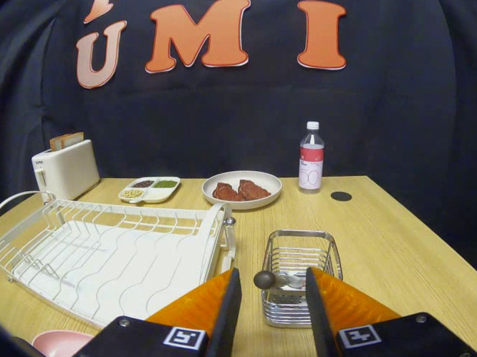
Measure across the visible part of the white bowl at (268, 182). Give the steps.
Actual span ≈ 18.9 cm
Edges: (202, 190), (281, 190)
Span in the image = 281 − 202 = 79 px
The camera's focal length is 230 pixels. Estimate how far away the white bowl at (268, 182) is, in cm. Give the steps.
Distance from the camera = focal length × actual span / span in the image = 230 × 18.9 / 79 = 55.0 cm
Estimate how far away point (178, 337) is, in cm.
6.1
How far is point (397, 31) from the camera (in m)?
0.56
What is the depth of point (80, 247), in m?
0.28
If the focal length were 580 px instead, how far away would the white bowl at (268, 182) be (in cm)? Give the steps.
Distance from the camera = focal length × actual span / span in the image = 580 × 18.9 / 79 = 138.8 cm
